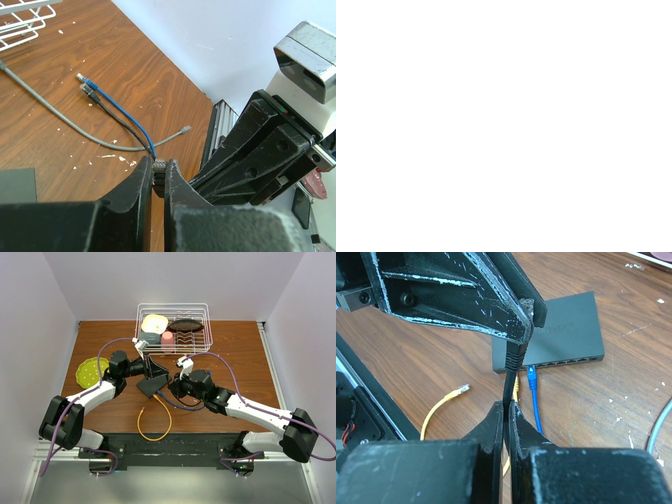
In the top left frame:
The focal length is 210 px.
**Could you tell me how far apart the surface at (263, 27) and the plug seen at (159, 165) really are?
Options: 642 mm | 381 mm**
642 mm

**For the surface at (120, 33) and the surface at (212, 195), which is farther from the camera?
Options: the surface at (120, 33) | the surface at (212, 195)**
the surface at (120, 33)

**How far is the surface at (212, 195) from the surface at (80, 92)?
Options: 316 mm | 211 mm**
316 mm

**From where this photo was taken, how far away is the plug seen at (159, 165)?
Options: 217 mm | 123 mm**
123 mm

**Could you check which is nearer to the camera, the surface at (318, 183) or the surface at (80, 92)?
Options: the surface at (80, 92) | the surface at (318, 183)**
the surface at (80, 92)

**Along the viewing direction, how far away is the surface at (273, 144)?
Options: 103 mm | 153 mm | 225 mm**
153 mm

